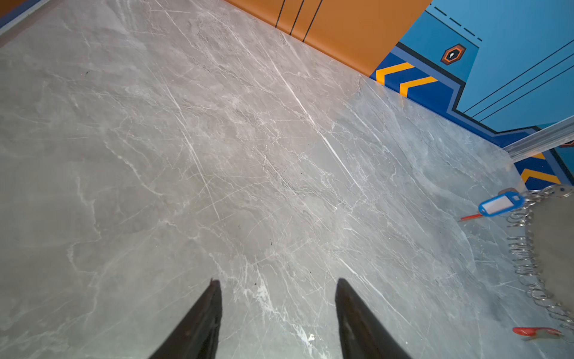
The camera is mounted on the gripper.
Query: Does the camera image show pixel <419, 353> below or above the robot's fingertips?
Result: below
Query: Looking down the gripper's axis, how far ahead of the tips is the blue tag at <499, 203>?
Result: around 18.1 centimeters
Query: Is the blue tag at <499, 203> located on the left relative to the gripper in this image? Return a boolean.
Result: false
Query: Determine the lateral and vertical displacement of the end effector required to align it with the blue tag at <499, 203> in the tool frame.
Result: right 32.6 centimeters / down 7.9 centimeters
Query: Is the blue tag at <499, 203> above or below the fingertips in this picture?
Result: above
